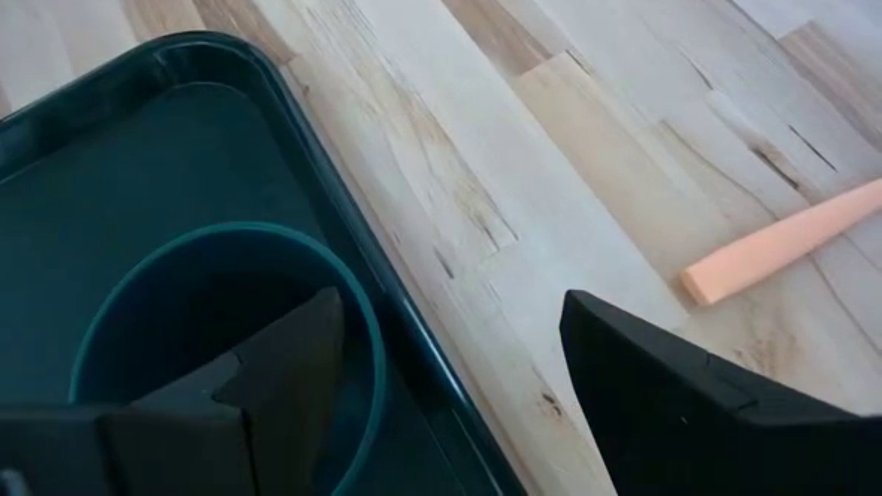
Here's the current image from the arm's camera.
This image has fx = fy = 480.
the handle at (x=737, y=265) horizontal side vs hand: right
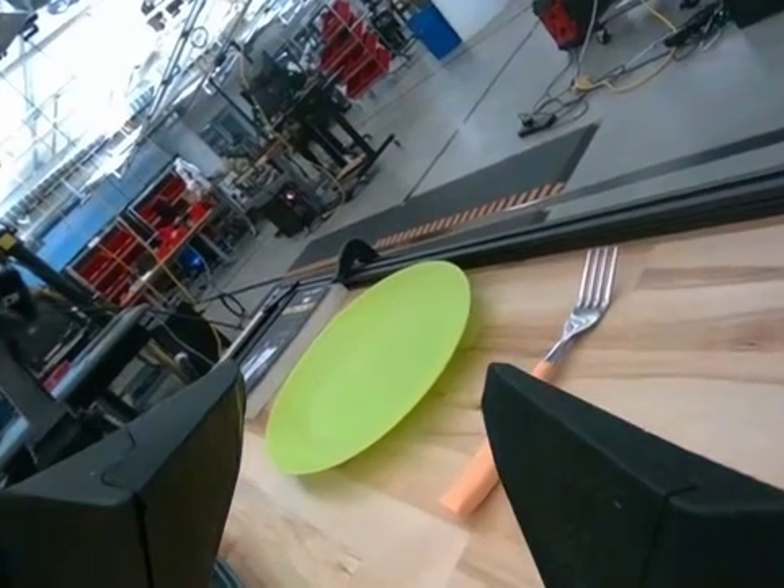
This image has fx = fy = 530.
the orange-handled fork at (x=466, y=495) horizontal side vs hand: right
